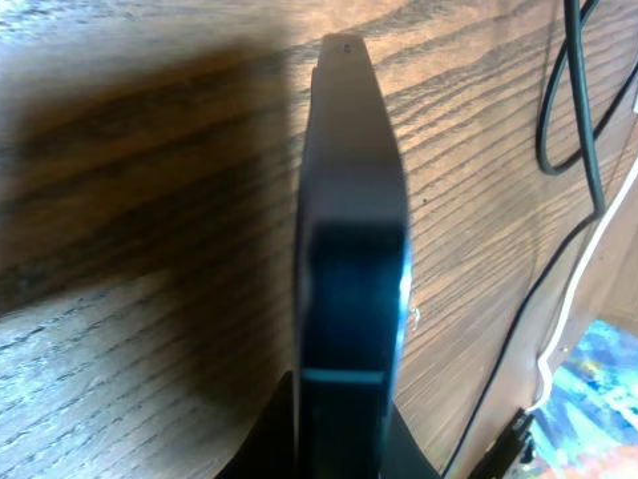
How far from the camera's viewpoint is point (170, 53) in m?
0.082

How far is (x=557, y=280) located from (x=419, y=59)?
0.375 metres

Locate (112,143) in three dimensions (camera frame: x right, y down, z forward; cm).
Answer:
(-3.9, -1.8, 8.0)

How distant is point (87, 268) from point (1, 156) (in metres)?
0.026

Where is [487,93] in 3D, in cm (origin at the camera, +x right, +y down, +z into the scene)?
(6.9, -6.0, 17.7)

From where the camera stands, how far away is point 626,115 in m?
0.369

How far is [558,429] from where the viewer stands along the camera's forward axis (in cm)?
105.4

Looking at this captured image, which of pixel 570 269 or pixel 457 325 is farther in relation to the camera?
pixel 570 269

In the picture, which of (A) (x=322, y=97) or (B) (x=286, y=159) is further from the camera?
(B) (x=286, y=159)

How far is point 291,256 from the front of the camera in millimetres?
128

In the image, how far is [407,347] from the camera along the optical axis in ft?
0.721

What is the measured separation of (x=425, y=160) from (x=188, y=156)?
99mm

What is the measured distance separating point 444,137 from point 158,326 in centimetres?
12.3

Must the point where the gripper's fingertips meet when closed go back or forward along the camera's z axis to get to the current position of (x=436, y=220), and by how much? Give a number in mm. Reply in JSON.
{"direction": "forward", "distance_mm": 92}

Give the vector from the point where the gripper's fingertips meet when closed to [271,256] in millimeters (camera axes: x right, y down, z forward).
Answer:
(-11, -29, 27)

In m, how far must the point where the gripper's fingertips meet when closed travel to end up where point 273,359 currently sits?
0.048

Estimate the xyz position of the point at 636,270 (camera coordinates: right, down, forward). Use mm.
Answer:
(600, 59, 817)

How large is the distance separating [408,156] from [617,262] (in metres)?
0.791

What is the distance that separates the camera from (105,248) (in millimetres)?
87

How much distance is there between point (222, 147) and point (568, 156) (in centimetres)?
27.6

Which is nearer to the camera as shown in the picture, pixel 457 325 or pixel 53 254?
pixel 53 254

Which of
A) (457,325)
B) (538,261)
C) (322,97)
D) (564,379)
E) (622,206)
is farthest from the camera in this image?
(564,379)

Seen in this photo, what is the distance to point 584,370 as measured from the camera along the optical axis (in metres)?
0.963

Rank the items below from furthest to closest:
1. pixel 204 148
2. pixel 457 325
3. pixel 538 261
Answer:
pixel 538 261, pixel 457 325, pixel 204 148

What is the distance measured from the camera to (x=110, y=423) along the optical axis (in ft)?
0.341

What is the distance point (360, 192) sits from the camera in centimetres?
5.0

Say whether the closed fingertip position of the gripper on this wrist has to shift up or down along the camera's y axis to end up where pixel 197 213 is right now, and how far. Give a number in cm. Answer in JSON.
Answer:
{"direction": "up", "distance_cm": 4.0}
